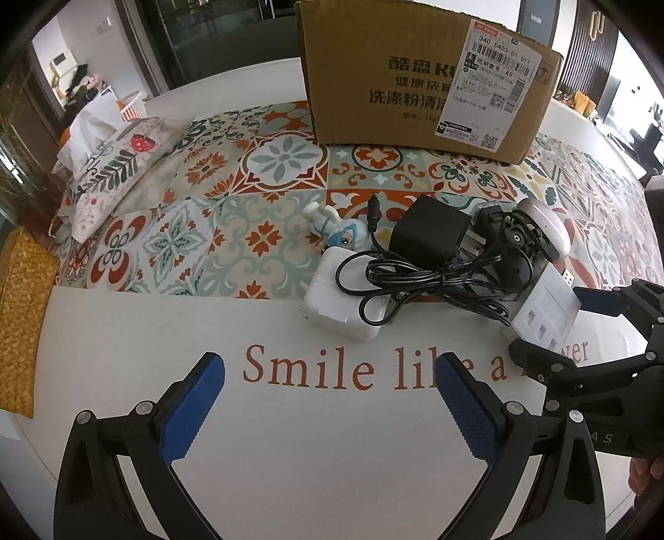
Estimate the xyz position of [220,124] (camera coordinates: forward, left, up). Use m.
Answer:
(0.286, 0.152, 0.223)

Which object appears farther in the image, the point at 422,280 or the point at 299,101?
the point at 299,101

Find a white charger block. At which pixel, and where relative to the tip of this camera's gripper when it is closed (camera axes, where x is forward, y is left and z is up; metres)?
(330, 305), offset (0.003, -0.001, 0.023)

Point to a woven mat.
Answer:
(21, 316)

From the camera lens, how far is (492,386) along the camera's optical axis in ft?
0.429

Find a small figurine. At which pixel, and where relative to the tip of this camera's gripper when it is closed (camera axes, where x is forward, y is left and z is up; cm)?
(336, 229), offset (2.8, -0.5, 6.8)

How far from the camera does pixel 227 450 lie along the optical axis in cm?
12.7

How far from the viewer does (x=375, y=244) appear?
14.8cm

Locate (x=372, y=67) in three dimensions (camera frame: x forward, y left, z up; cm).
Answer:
(14.6, -3.4, 16.9)

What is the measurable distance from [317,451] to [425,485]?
0.233ft

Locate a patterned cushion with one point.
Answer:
[112,166]

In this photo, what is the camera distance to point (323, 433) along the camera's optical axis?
0.131 meters

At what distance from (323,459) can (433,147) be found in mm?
275

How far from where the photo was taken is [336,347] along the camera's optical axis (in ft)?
0.499

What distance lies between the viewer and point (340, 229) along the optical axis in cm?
15.8

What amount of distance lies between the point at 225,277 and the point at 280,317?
2.17 inches

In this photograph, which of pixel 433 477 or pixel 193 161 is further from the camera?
pixel 193 161

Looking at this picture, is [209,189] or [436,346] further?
[209,189]

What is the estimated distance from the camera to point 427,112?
0.582 feet

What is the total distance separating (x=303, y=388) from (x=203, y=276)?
113 mm

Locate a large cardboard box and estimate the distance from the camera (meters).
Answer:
(415, 79), 0.150 meters

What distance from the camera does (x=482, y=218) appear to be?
162 mm
